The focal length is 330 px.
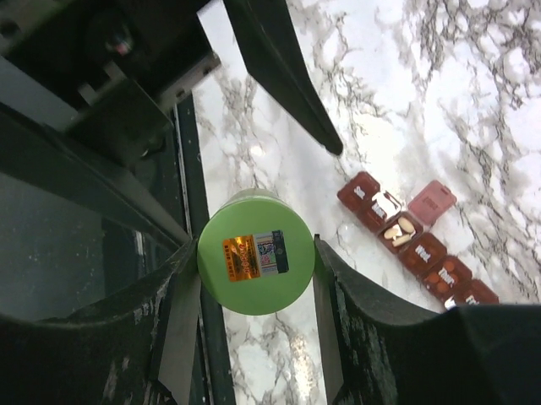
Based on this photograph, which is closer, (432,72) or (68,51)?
(68,51)

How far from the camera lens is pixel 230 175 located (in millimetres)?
412

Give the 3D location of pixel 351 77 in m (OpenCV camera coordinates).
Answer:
(0.093, -0.151, 0.391)

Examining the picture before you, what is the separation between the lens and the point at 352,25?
1.325 feet

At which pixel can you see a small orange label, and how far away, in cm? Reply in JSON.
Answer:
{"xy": [255, 254], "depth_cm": 13.5}

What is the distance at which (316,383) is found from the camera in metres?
0.336

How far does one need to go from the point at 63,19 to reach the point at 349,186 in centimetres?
27.6

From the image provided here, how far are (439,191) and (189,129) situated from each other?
313 millimetres

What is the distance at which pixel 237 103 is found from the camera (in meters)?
0.430

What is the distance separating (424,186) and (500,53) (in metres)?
0.164

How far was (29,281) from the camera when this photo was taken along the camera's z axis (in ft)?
1.543

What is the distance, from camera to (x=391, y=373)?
2.12 inches

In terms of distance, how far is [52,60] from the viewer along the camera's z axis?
0.421ft

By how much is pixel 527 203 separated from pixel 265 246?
11.97 inches

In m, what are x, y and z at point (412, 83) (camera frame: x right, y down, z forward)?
(0.157, -0.136, 0.368)

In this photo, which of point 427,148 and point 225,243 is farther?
point 427,148

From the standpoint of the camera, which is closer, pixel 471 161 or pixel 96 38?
pixel 96 38

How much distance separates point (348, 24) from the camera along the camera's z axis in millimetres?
406
